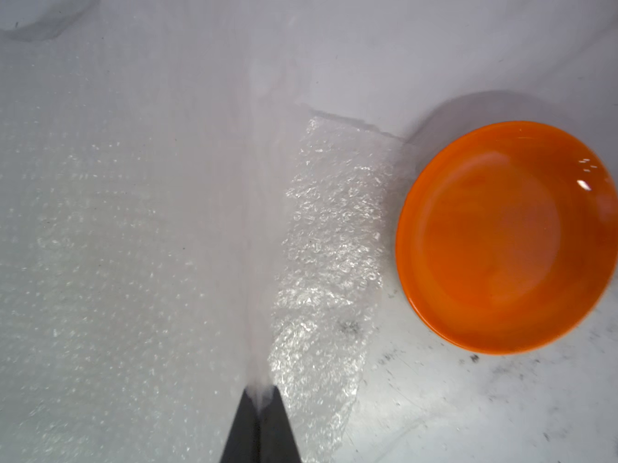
Query: Planning a pinch grasp on the plain orange dinner plate: how wide is it? Report lengths in centimeters.
Result: 14.7 cm
Query: What is the depth value of the plain orange dinner plate? Report lengths in centimeters.
Result: 22.6 cm
